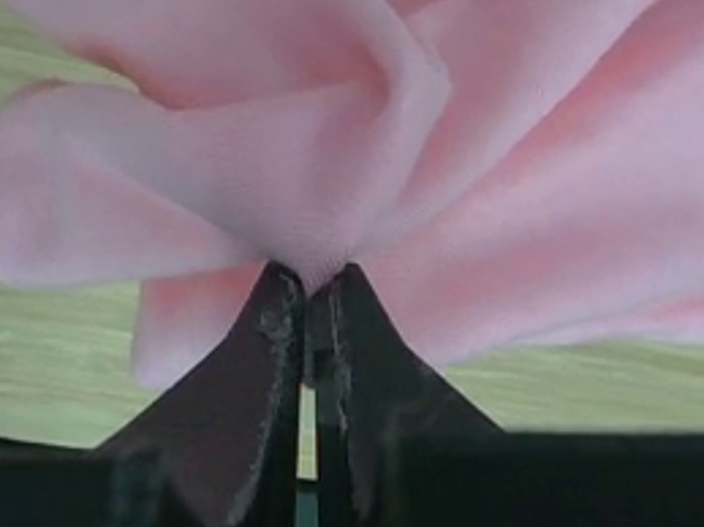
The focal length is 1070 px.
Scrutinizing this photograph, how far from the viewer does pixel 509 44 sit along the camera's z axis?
0.251 metres

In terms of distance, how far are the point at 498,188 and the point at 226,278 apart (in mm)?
98

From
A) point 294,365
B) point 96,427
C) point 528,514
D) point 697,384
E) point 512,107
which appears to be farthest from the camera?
point 697,384

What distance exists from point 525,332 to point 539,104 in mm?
65

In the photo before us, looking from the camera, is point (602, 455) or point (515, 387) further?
point (515, 387)

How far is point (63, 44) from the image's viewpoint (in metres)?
0.238

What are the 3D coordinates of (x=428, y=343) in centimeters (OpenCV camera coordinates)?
(2.0, 2.0, 28.3)

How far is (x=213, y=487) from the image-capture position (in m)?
0.076

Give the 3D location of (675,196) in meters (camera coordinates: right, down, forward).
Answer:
(0.088, -0.019, 0.291)

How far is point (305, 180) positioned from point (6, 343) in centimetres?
16.1

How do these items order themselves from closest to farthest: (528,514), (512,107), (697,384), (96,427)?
1. (528,514)
2. (512,107)
3. (96,427)
4. (697,384)

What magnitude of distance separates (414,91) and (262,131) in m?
0.031

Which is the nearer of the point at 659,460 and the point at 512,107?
the point at 659,460

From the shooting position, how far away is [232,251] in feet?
0.624

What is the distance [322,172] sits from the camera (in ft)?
0.624

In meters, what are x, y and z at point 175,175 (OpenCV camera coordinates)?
(-0.033, -0.016, 0.195)

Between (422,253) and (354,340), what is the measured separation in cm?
16.4

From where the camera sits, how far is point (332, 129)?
0.198 metres

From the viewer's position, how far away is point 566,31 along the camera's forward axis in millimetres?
252

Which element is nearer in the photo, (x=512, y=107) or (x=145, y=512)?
(x=145, y=512)

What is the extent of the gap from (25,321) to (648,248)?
177mm

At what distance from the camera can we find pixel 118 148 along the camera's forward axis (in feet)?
0.657

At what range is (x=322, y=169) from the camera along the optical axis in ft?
0.626
